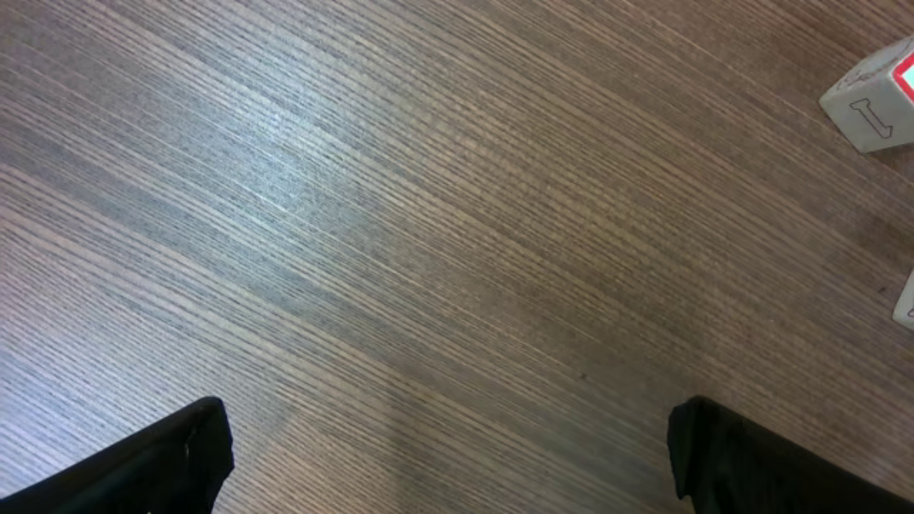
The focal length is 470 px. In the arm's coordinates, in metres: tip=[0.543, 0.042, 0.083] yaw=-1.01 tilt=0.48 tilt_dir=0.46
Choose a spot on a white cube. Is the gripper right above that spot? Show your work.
White cube: at (867, 102)
Where the gripper would land: (444, 345)
Error right in the image ≈ 0.160 m
Error up in the image ≈ 0.097 m
Image right, in the arm's axes = (cos(yaw), sin(yaw)) = (cos(-1.01), sin(-1.01)) = (0.532, -0.847)
Image up, in the arm's axes = (-sin(yaw), cos(yaw)) = (0.847, 0.532)
Move = error right × image right + error up × image up = 0.160 × (0.532, -0.847) + 0.097 × (0.847, 0.532) = (0.167, -0.084) m
Goal = tip + move = (0.543, 0.042) + (0.167, -0.084) = (0.710, -0.042) m
Length of the move = √(0.167² + (-0.084)²) = 0.187 m
Lined up (within 0.02 m)? 0.187 ≥ 0.02, so no
